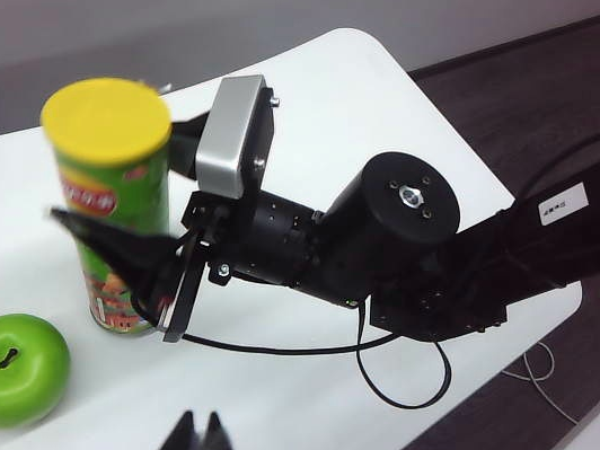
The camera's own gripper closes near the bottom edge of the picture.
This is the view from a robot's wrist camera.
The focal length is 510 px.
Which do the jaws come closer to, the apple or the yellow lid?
The yellow lid

